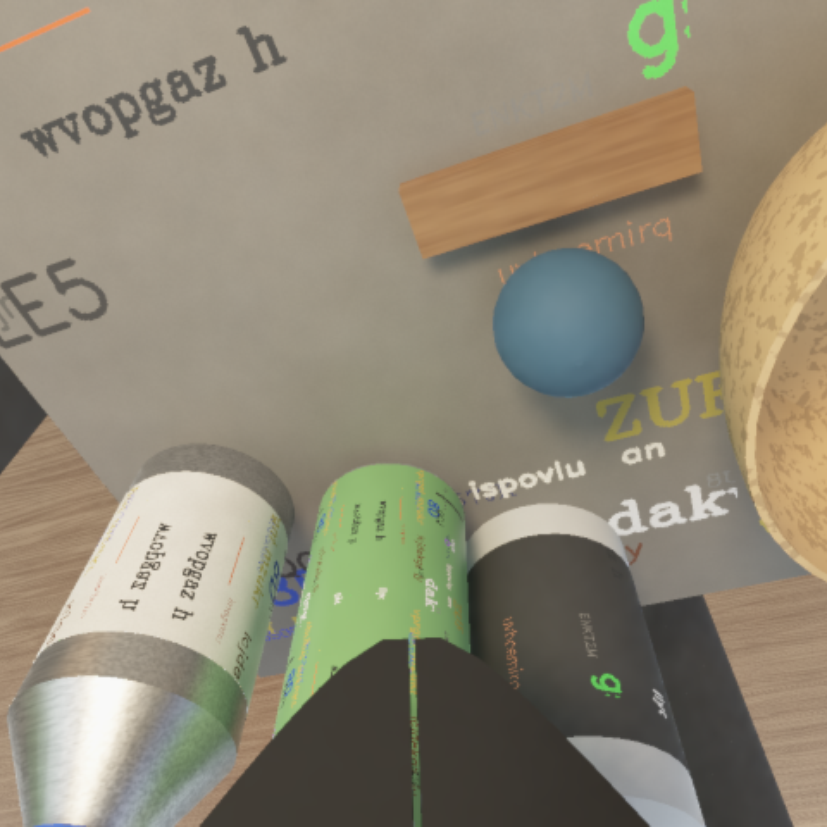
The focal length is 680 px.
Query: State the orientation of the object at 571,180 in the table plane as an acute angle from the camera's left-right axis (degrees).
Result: 19 degrees.
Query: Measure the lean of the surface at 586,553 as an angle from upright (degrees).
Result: 0 degrees.
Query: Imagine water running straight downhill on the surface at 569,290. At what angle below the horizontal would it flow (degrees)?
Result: 53 degrees.
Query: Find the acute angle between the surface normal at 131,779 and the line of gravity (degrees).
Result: 57 degrees.
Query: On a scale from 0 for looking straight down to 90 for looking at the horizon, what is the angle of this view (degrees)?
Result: 36 degrees.
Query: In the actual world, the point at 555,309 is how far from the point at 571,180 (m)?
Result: 0.036 m.
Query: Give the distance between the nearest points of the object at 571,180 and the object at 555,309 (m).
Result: 0.008 m.
